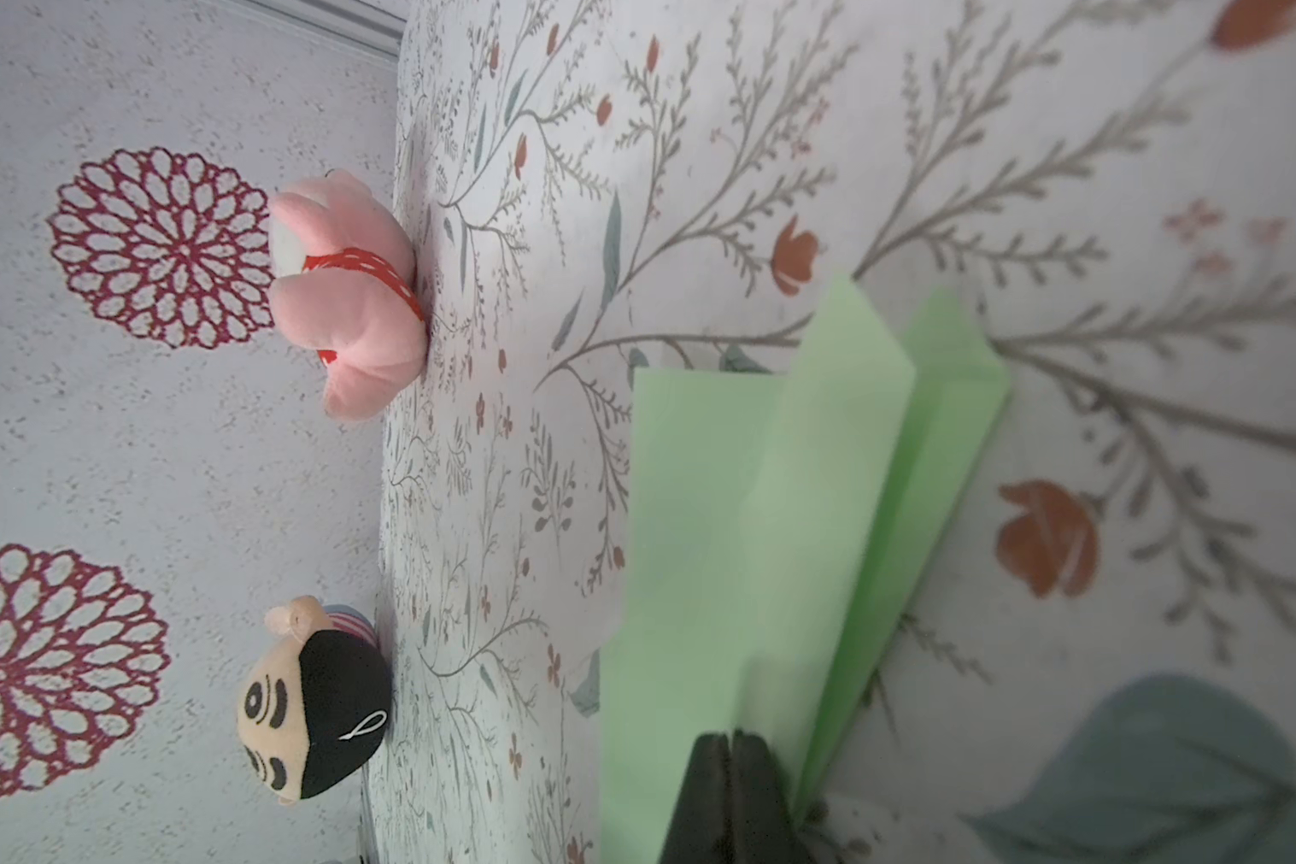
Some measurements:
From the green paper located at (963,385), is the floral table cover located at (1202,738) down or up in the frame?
down

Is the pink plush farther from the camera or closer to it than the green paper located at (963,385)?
farther

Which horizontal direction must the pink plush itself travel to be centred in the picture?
right

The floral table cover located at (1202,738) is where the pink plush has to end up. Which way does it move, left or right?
right

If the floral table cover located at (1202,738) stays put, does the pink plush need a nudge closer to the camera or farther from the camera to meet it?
closer

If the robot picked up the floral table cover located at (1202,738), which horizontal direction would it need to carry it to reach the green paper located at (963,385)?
left

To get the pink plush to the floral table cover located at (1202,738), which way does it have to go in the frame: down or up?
down

